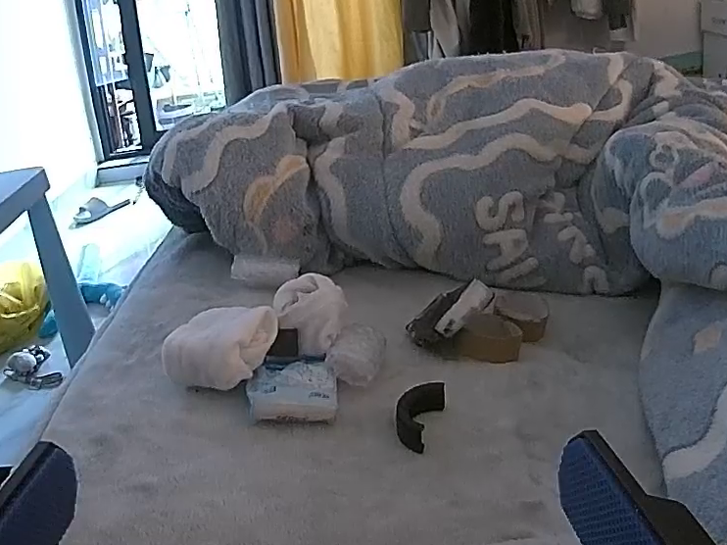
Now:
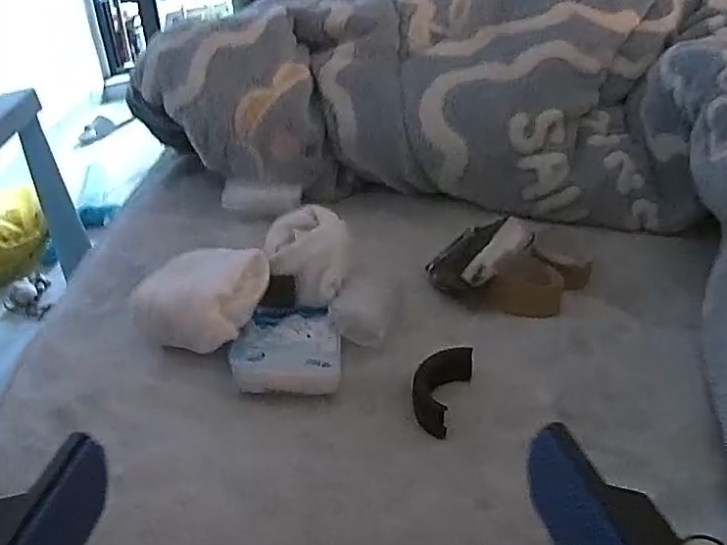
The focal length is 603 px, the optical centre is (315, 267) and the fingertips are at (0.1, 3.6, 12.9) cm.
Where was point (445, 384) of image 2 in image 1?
[422, 413]
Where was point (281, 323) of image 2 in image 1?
[287, 368]
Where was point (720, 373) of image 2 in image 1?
[653, 400]
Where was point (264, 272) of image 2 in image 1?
[273, 326]
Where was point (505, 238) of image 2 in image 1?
[470, 296]
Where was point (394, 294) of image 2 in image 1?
[380, 347]
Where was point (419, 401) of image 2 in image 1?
[402, 425]
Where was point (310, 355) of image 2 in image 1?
[312, 390]
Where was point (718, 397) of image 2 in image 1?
[651, 417]
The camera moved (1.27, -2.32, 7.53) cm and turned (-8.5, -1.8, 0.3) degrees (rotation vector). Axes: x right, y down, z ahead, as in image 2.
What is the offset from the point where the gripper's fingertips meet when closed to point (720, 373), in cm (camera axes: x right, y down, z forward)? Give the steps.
In image 1: (653, 400)
Lens distortion: noticeable, but triangulation still works here
Corrected for the turn = (653, 400) rotated by (8.5, 1.8, -0.3) degrees = (671, 308)
Shift in y = 308 − 373 = -65 px
Pixels from centre = 308 − 267 = 41 px
Depth = (focal length × move down − pixels from centre × move ahead) / shift = (603 × (-2.32) − 41 × 7.53) / (-65) = (-1398.96 − 308.73) / (-65) = -1707.69 / (-65) = 26.3 cm
Right of the camera ≈ 21.5 cm
Down from the camera ≈ 5.6 cm
Offset = (right, down, depth) − fingertips = (21.5, 5.6, 26.3) − (0.1, 3.6, 12.9) = (21.4, 2.0, 13.4) cm
Would the fingertips close on that exact spot? no
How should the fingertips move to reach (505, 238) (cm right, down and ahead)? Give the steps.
In image 1: (470, 296)
Lens distortion: too large to triangulate
Depth ≈ 34.8 cm
Right of the camera ≈ 11.3 cm
Down from the camera ≈ -1.7 cm
Offset = (right, down, depth) − fingertips = (11.3, -1.7, 34.8) − (0.1, 3.6, 12.9) = (11.2, -5.3, 21.9) cm
Would the fingertips close on that exact spot? no
